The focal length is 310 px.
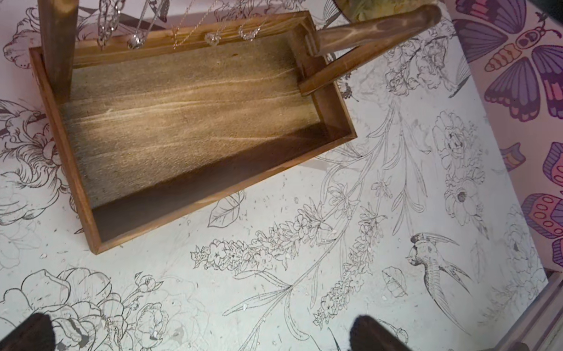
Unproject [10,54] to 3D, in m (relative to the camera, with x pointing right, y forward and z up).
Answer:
(-0.218, 0.202, 0.092)

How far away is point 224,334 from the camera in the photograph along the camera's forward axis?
0.941ft

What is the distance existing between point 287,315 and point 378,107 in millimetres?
301

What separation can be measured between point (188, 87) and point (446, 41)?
0.54m

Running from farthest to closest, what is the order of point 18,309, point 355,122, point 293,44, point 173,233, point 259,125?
1. point 355,122
2. point 293,44
3. point 259,125
4. point 173,233
5. point 18,309

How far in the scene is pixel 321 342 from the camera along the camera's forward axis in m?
0.35

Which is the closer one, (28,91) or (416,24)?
(28,91)

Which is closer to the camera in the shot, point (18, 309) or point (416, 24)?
point (18, 309)

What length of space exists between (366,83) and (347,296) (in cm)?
27.2

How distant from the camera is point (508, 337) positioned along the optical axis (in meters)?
0.57

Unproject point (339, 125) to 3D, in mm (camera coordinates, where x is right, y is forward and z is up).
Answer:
(62, 390, 56)

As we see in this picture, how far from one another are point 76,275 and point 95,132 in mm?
110

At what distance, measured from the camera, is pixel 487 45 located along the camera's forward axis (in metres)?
0.69

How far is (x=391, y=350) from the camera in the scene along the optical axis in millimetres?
93

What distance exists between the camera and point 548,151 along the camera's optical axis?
26.74 inches

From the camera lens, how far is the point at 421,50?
0.59 m

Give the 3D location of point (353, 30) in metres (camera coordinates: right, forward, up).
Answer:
(0.044, 0.218, 0.090)

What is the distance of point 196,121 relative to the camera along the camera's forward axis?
11.68 inches

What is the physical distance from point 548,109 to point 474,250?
0.29 metres

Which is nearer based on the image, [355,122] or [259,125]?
[259,125]

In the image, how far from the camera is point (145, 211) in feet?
0.83

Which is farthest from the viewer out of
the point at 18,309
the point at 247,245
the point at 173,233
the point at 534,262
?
the point at 534,262

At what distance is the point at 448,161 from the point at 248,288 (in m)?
0.41
